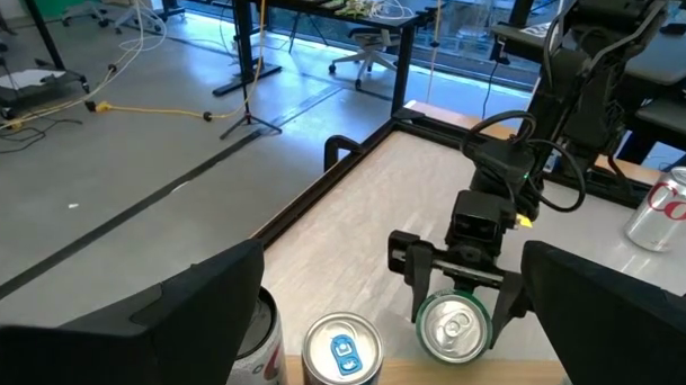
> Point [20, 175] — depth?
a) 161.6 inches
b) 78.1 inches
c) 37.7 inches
b
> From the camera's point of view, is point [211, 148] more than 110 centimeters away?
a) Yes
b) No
a
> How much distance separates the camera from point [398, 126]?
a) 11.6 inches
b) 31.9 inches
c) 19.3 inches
b
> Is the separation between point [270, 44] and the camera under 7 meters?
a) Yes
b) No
a
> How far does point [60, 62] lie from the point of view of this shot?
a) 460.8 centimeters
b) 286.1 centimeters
b
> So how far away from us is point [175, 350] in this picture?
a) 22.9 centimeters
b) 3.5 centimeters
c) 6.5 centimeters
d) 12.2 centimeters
c
